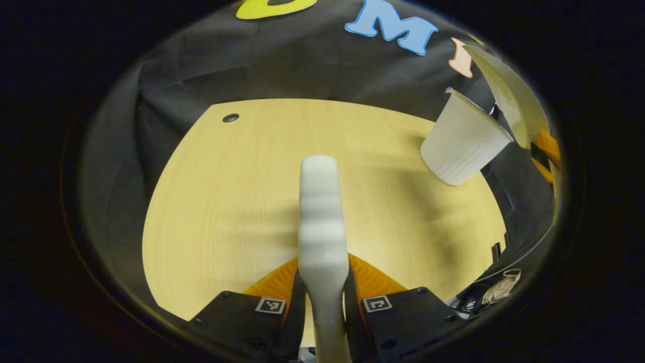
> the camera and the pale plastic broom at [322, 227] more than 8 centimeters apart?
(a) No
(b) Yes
(b) Yes
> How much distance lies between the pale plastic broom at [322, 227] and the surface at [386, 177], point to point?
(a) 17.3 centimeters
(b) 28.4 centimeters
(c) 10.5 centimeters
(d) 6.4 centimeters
(b) 28.4 centimeters
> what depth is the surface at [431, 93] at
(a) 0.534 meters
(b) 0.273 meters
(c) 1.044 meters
(a) 0.534 meters
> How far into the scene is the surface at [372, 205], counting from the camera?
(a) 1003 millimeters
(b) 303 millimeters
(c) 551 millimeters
(b) 303 millimeters
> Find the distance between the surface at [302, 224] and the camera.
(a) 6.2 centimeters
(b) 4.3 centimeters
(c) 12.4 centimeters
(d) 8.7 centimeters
(c) 12.4 centimeters
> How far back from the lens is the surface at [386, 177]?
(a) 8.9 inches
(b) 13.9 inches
(b) 13.9 inches
